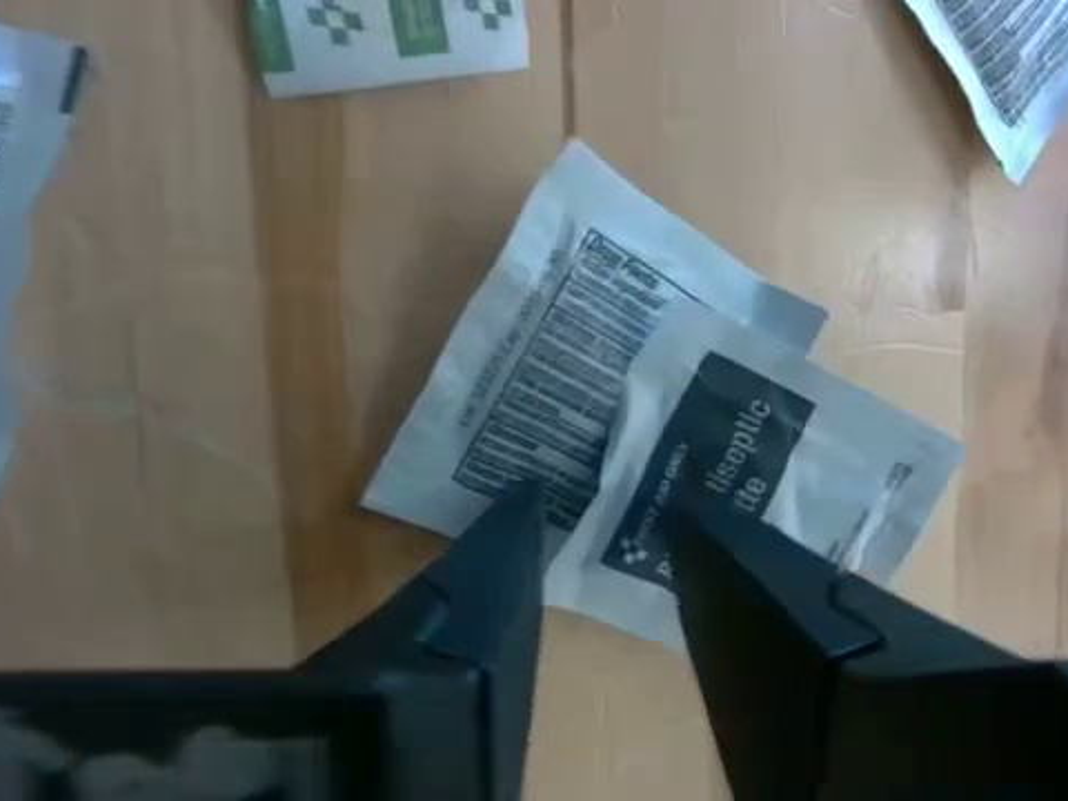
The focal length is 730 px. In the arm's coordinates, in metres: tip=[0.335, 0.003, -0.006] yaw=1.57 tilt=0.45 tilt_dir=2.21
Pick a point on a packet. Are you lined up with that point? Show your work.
Packet: at (746, 430)
Where the gripper would land: (622, 517)
Error right in the picture ≈ 0.017 m
Error up in the picture ≈ 0.013 m
Picture right, in the arm's axes = (cos(yaw), sin(yaw)) = (cos(1.57), sin(1.57)) = (0.001, 1.000)
Picture up, in the arm's axes = (-sin(yaw), cos(yaw)) = (-1.000, 0.001)
Move = error right * picture right + error up * picture up = 0.017 * (0.001, 1.000) + 0.013 * (-1.000, 0.001) = (-0.013, 0.017) m
Goal = tip + move = (0.335, 0.003) + (-0.013, 0.017) = (0.322, 0.020) m
Distance to move = sqrt((-0.013)^2 + 0.017^2) = 0.021 m
Lined up (within 0.02 m)? 0.021 >= 0.02, so no
